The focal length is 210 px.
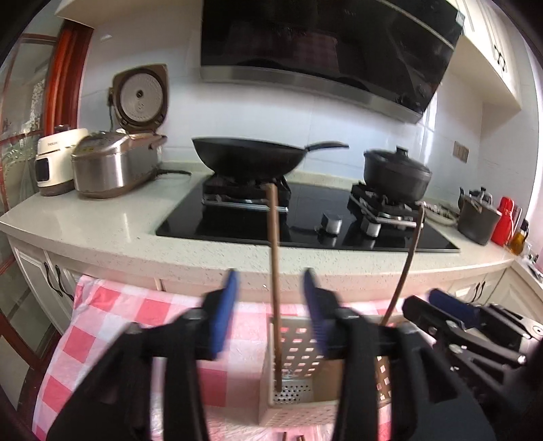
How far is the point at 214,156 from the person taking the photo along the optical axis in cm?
45.1

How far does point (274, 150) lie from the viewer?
1.382 ft

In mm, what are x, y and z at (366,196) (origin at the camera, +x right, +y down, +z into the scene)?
(293, -81, 596)

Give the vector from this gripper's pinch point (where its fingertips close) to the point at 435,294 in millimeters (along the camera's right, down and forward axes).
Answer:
(142, 27, 1)

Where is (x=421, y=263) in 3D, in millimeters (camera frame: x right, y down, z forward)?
(332, 87, 368)

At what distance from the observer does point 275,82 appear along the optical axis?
0.62 metres

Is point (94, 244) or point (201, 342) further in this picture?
point (94, 244)

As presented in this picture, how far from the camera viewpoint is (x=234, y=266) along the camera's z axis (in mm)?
306

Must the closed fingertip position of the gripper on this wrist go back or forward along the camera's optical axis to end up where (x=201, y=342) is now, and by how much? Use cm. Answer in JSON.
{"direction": "back", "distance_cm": 6.3}

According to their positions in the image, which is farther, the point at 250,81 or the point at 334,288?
the point at 250,81

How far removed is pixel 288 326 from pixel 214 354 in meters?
0.12

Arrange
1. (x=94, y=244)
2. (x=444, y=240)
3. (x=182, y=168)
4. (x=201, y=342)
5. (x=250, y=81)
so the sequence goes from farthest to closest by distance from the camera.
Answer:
(x=182, y=168) → (x=250, y=81) → (x=444, y=240) → (x=94, y=244) → (x=201, y=342)

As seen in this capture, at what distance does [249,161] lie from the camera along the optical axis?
1.465 ft

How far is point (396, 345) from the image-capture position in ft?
0.21

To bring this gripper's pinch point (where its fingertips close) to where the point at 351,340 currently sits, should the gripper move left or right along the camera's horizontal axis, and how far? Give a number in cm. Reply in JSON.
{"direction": "right", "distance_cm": 3.0}

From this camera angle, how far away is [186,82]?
648 millimetres

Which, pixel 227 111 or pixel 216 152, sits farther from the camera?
pixel 227 111

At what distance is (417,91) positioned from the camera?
0.55 meters

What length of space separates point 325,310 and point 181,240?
31.7 cm

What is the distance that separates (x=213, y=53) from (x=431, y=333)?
2.646 ft

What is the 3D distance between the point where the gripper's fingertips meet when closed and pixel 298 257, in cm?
22.5

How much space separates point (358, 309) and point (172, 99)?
93.4cm

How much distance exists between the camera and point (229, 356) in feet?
0.84

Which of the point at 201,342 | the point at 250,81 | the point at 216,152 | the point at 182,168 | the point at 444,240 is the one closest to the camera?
the point at 201,342

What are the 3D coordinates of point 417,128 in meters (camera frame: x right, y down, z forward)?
(0.728, -0.470, 0.769)

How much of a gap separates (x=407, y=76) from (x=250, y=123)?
655 millimetres

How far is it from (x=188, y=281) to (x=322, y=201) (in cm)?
45.8
